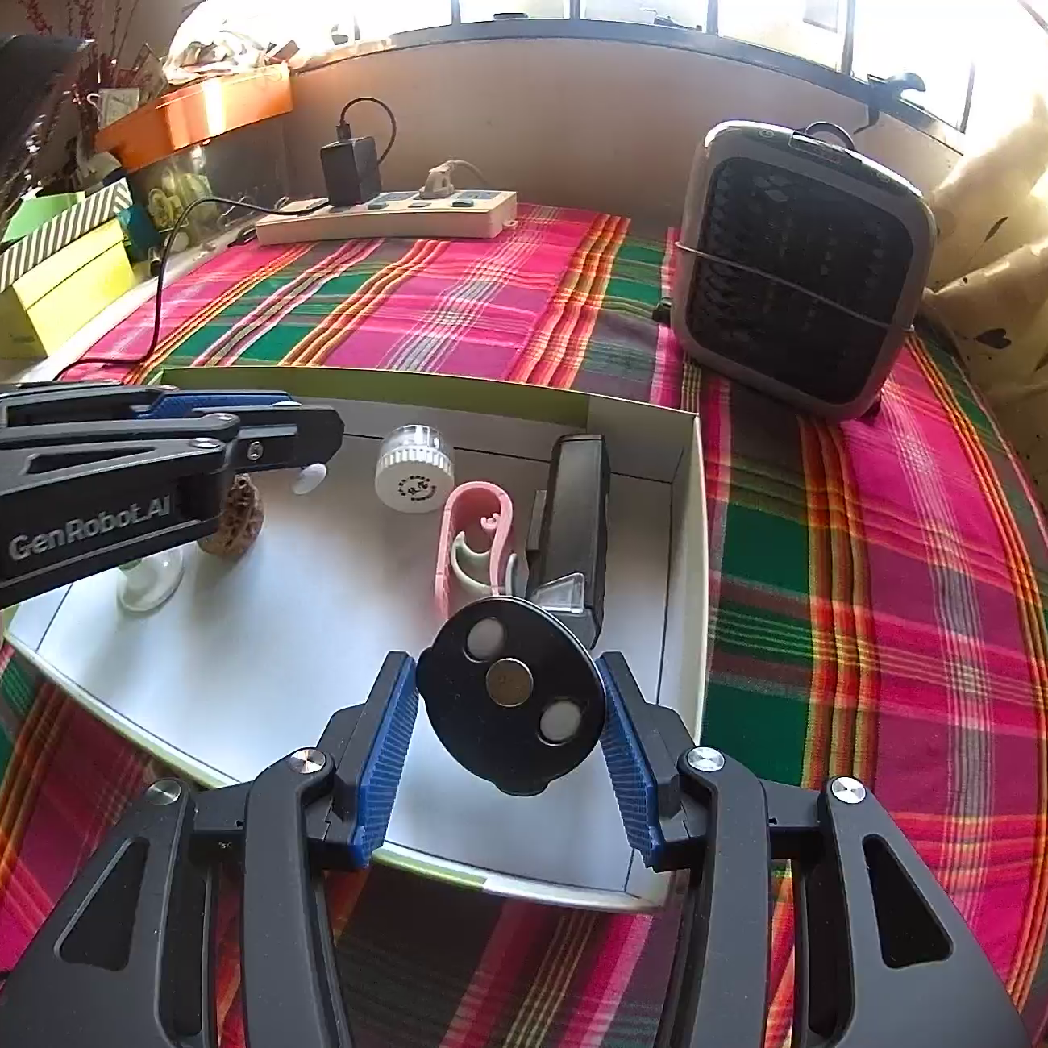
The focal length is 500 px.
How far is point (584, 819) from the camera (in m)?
0.115
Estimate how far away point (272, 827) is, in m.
0.060
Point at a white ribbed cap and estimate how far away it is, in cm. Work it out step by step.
Location: (415, 478)
Edge pixels: (414, 424), (414, 513)
Span in the image = 513 − 424 = 89 px
Physical span ≈ 3.1 cm
Distance from the camera = focal length × physical span / span in the image = 500 × 3.1 / 89 = 17.4 cm
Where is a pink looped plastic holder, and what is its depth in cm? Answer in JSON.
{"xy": [473, 537], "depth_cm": 15.4}
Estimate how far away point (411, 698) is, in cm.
11.1
